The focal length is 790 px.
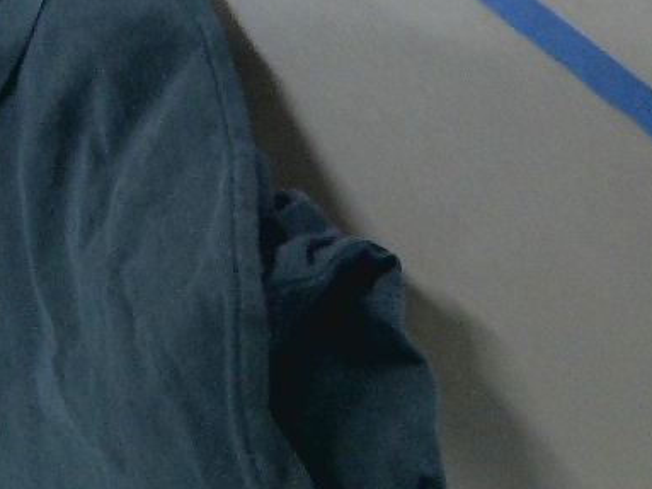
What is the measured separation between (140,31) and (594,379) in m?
0.170

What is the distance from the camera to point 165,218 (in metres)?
0.229

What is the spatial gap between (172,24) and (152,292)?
0.276ft

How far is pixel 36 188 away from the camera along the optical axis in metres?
0.251

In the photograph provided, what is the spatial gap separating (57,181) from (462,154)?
0.128 meters

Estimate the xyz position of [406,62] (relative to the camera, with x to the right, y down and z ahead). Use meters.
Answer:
(0.023, -0.053, 0.228)

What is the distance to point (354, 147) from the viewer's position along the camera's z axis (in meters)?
0.236

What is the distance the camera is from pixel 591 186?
8.52 inches

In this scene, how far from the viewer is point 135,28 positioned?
243mm

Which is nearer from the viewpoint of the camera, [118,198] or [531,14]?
[531,14]

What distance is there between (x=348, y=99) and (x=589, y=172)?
0.072m

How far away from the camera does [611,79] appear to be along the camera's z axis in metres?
0.211

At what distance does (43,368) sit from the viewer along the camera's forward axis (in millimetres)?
254

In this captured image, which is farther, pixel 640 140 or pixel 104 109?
pixel 104 109

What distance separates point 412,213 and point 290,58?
2.38 inches

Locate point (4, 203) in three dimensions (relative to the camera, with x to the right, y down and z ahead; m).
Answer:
(-0.108, -0.014, 0.262)

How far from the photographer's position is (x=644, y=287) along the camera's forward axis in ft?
0.708

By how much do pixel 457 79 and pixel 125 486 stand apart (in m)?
0.152

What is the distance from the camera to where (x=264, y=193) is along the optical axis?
0.741ft

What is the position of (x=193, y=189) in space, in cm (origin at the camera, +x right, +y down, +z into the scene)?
(-3.9, -1.6, 22.8)

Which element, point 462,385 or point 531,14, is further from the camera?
point 462,385
